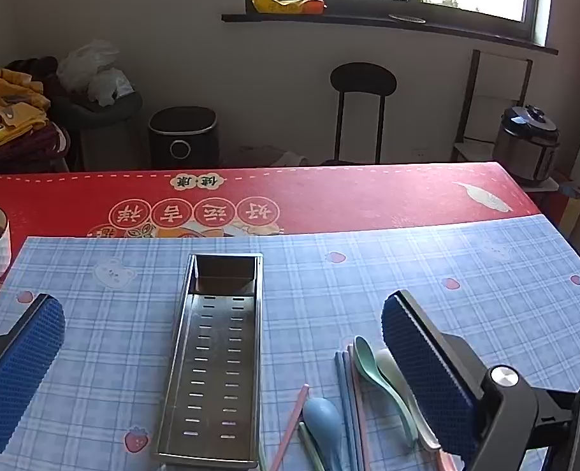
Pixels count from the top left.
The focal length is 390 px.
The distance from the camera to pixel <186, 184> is 0.71 m.
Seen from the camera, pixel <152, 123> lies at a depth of 1.22 m.
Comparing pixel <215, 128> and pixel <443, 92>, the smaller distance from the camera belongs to pixel <215, 128>.
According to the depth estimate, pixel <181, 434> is 0.36 m from the camera.
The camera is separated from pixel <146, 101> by 1.31 m.
